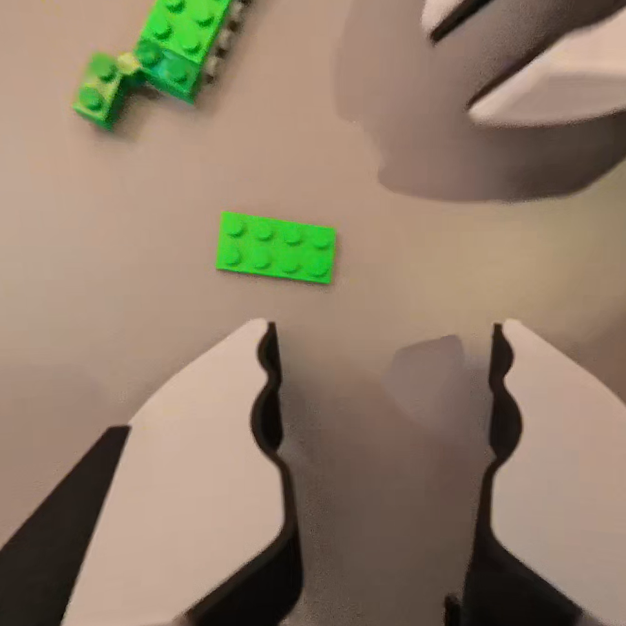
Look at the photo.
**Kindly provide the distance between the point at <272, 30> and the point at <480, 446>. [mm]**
137 mm

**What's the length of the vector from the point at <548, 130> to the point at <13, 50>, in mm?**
152 mm

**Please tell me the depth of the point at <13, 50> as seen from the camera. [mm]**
157 mm

